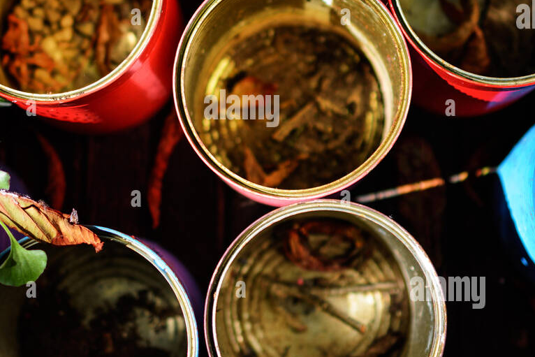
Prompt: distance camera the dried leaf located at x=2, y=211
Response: About 0.210 meters from the camera.

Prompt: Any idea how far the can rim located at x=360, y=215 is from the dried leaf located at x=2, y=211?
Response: That's roughly 0.102 meters.

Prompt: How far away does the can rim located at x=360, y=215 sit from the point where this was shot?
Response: About 0.220 meters.

